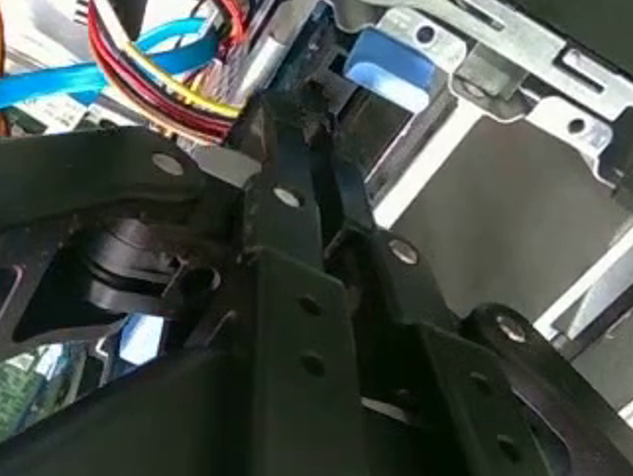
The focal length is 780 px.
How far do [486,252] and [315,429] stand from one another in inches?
7.11

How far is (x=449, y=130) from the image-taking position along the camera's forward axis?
0.159 meters

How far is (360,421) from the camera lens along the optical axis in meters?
0.079

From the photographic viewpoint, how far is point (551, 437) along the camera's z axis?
0.364ft

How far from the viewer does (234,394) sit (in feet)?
0.260

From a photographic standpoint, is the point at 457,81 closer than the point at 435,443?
No

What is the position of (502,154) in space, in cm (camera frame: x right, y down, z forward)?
(6.0, -2.8, 26.1)

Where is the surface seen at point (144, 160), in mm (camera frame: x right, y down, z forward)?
(-24, -11, 108)

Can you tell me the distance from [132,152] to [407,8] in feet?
0.197

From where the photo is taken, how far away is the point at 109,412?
0.237 feet

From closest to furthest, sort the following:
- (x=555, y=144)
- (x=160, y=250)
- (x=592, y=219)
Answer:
(x=160, y=250) → (x=592, y=219) → (x=555, y=144)

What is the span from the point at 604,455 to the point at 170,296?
2.41 inches

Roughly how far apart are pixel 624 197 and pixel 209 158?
80 mm

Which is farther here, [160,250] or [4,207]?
[160,250]

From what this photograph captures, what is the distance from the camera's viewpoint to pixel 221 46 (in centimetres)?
21.5

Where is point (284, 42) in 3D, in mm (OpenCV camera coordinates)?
(-7, -39, 155)

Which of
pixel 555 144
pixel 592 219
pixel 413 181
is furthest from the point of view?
pixel 555 144

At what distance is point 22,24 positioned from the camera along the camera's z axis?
0.298 m

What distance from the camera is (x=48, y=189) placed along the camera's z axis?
3.56 inches

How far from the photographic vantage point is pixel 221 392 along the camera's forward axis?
0.267ft

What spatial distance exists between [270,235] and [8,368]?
31.9cm

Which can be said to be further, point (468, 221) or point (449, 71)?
point (468, 221)

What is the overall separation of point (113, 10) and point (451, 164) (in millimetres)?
172
